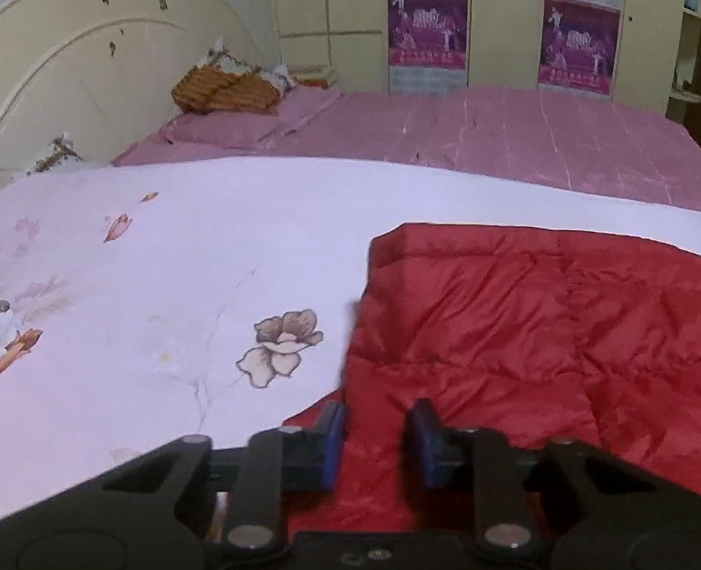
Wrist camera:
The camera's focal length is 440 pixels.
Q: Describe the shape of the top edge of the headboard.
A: The headboard has a curved, arched top edge.
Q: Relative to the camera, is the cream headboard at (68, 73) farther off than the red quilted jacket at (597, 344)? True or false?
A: True
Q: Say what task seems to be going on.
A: Folding a garment on a bed
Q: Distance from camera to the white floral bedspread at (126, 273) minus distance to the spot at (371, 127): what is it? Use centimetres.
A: -101.7
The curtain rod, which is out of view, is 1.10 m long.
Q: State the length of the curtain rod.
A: The curtain rod is 1.10 m long.
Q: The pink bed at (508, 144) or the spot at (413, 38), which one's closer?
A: pink bed at (508, 144)
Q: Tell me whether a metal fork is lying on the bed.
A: No, there is no fork.
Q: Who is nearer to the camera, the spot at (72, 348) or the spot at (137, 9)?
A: spot at (72, 348)
